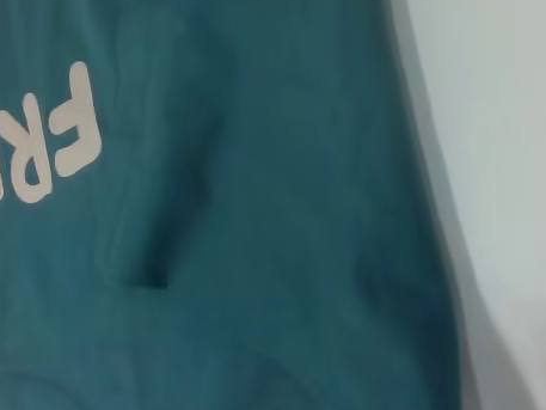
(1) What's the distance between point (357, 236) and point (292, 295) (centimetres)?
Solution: About 3.5 cm apart.
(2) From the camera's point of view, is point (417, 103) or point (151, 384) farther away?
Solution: Point (151, 384) is further away.
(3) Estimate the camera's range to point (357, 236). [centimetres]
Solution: Close to 25.1 cm.
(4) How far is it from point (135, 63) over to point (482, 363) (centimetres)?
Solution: Just about 18.5 cm.
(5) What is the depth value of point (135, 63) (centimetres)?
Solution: Its depth is about 31.1 cm.
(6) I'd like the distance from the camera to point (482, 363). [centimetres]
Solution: Maybe 23.4 cm.
